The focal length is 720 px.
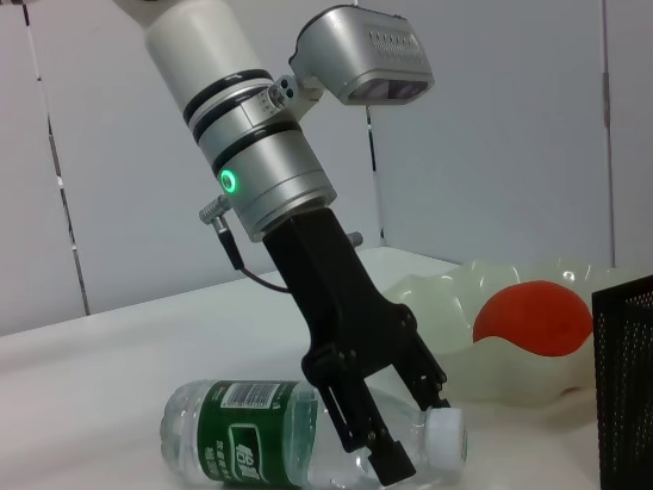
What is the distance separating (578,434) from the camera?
446 millimetres

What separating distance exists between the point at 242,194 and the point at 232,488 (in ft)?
0.598

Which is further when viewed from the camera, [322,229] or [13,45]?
[13,45]

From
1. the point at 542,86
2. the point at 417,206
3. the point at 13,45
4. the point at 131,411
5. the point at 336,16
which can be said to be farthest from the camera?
the point at 417,206

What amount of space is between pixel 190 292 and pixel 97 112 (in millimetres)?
245

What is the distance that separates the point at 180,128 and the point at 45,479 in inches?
20.33

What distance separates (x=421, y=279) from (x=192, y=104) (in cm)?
30.5

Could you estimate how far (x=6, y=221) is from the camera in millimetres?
851

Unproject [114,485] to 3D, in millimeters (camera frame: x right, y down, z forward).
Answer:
(-133, 152, 462)

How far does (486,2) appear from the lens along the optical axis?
0.736 metres

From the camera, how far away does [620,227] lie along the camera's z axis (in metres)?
0.646

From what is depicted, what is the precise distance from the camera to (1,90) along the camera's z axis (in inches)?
32.46

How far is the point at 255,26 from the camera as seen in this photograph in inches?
35.94

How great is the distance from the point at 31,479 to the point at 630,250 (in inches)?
20.17

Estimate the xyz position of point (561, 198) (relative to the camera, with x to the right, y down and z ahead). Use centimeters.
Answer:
(22.8, -4.5, 70.0)

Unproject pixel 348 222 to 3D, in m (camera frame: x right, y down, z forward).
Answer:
(0.031, -0.032, 1.004)

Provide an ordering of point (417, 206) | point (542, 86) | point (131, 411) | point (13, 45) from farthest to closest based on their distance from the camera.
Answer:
1. point (417, 206)
2. point (13, 45)
3. point (542, 86)
4. point (131, 411)

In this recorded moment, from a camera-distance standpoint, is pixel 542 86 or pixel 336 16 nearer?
pixel 336 16

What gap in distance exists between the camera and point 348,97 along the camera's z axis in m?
0.352

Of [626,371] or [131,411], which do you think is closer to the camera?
[626,371]

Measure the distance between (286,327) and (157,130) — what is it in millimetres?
324

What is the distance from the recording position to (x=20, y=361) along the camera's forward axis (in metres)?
0.731

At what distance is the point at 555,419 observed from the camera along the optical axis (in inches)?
18.45
